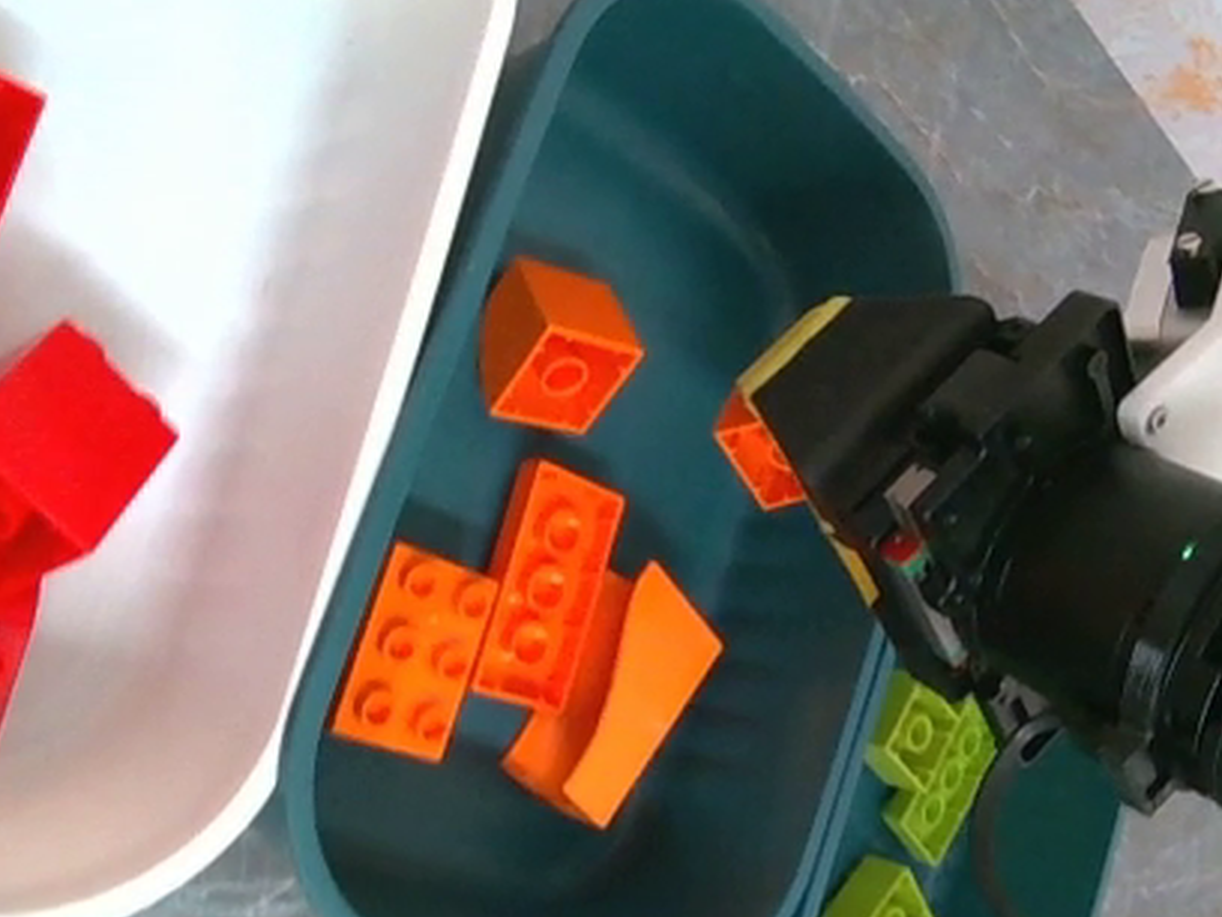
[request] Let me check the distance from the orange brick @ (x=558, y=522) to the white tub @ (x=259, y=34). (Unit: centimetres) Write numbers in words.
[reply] fourteen centimetres
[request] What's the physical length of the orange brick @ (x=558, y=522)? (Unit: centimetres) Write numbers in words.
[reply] six centimetres
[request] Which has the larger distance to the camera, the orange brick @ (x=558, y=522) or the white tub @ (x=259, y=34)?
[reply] the orange brick
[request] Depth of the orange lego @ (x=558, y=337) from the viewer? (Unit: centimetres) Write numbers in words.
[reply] thirty-one centimetres
